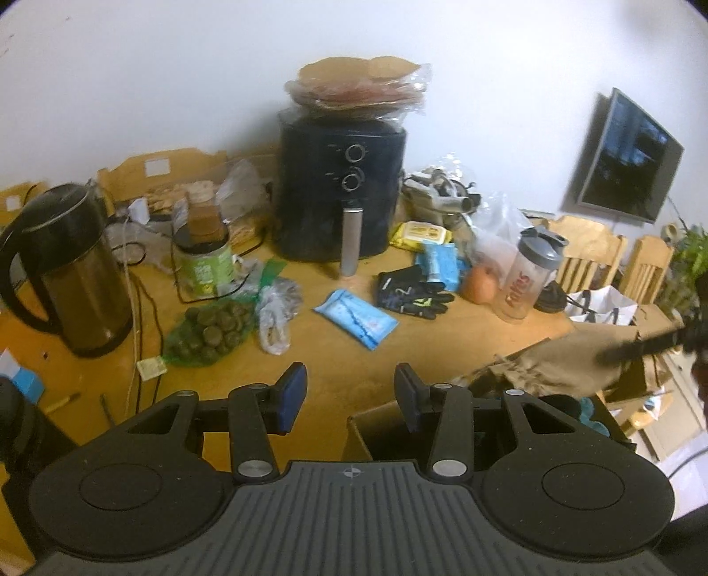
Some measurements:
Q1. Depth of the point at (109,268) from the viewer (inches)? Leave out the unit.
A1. 15.9

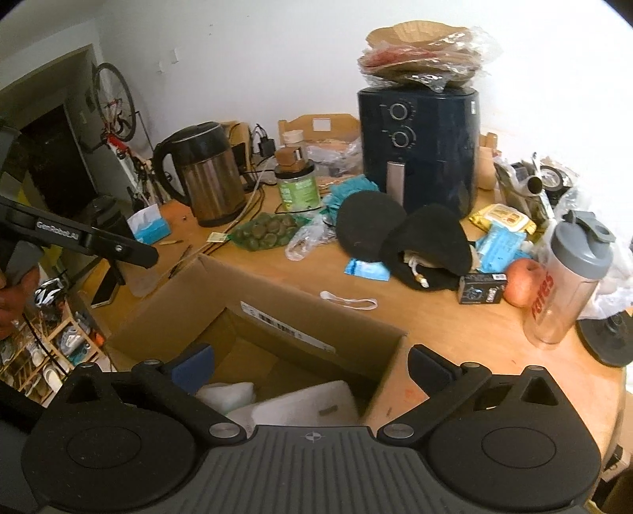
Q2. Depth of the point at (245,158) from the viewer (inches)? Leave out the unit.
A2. 33.2

